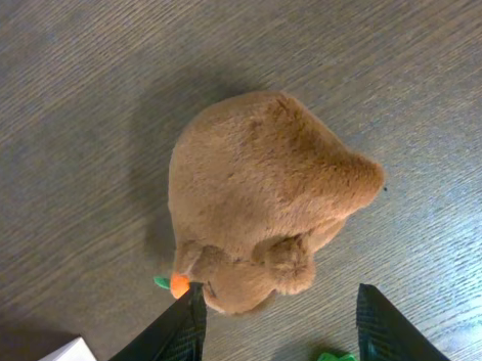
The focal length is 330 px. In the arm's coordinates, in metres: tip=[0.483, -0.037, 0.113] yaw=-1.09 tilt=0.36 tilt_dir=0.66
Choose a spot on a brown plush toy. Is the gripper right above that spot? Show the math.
Brown plush toy: at (269, 184)
Going straight down, the gripper lands at: (279, 259)
Error right in the image ≈ -0.004 m
Error up in the image ≈ 0.030 m
Image right, in the arm's axes = (cos(yaw), sin(yaw)) = (cos(-1.09), sin(-1.09)) = (0.462, -0.887)
Image up, in the arm's axes = (-sin(yaw), cos(yaw)) = (0.887, 0.462)
Move = error right · image right + error up · image up = -0.004 · (0.462, -0.887) + 0.030 · (0.887, 0.462) = (0.025, 0.017) m
New position = tip + move = (0.483, -0.037) + (0.025, 0.017) = (0.508, -0.020) m
Length of the move = √(0.025² + 0.017²) = 0.030 m
Lined up (within 0.02 m)? 0.030 ≥ 0.02, so no
